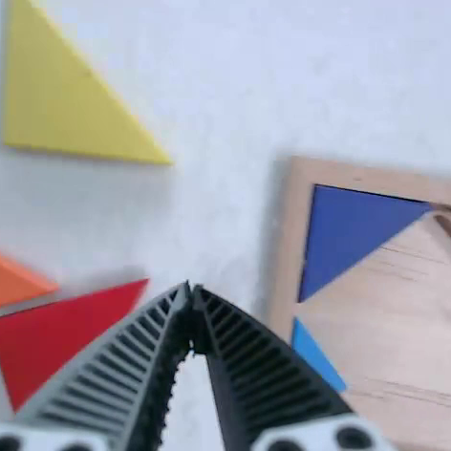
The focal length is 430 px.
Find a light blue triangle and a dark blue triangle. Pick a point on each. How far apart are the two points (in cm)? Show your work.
Light blue triangle: at (316, 355), depth ~ 18.0 cm
Dark blue triangle: at (350, 227), depth ~ 17.3 cm
Gap across the image ~ 5.5 cm
Depth gap = 18.0 - 17.3 = 0.7 cm
Distance = sqrt(gap across the image**2 + depth gap**2) = sqrt(5.5**2 + 0.7**2) = 5.5 cm
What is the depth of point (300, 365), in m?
0.09
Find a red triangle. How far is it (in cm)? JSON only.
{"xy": [53, 336], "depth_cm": 17.6}
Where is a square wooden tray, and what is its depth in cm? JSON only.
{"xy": [292, 238], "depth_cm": 17.5}
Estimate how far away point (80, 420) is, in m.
0.08
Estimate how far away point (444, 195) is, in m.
0.17
